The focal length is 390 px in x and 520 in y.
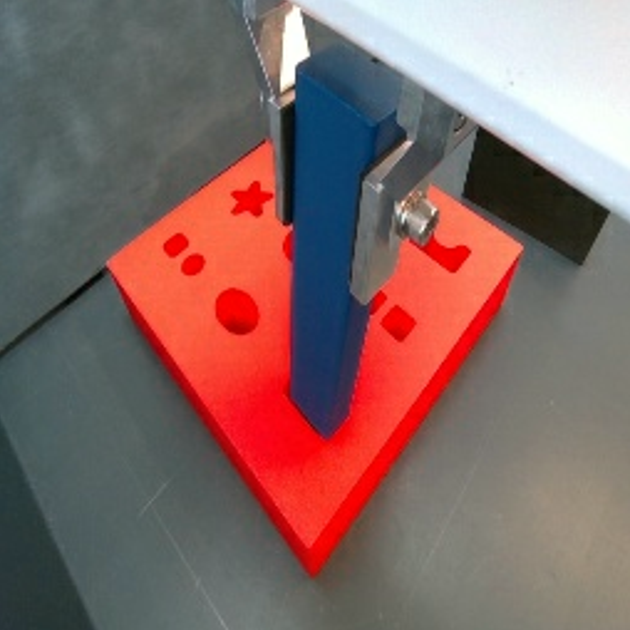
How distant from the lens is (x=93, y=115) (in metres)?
0.359

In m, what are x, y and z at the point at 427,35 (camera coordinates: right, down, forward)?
(0.021, -0.038, 0.071)

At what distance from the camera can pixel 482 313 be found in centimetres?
28.2

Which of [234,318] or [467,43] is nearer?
[467,43]

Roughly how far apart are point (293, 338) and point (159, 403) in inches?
5.85

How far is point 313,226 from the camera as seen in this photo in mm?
154

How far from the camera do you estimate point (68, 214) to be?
34.7 cm

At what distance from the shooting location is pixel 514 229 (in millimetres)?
378

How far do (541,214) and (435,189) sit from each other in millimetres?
109

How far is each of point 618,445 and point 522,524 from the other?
8.8 cm

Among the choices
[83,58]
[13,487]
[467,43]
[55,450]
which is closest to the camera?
[467,43]

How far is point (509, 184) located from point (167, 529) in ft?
1.179

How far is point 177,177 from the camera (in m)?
0.400

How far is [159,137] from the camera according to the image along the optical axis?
39.1 cm

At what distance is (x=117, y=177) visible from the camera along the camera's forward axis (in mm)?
369

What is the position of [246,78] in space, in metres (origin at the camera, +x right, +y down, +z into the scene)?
(-0.078, -0.204, 0.442)

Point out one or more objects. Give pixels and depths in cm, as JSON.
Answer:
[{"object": "board", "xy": [296, 482], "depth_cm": 21.3}]

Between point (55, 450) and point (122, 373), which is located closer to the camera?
point (55, 450)
